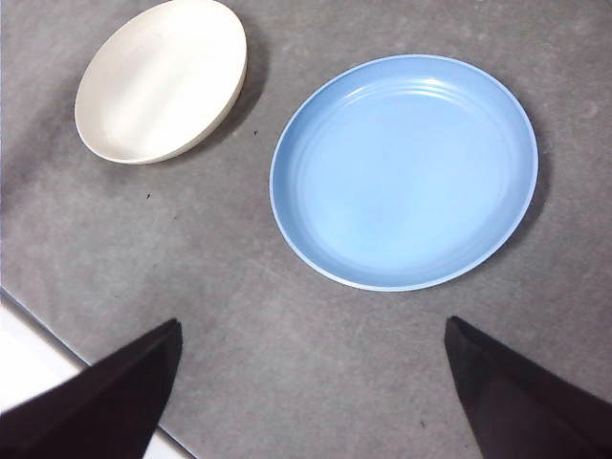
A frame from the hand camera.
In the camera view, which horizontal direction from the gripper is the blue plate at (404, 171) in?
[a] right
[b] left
a
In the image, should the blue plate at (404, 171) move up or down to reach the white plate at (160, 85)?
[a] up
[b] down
a
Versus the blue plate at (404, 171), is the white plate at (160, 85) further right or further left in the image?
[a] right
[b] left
b
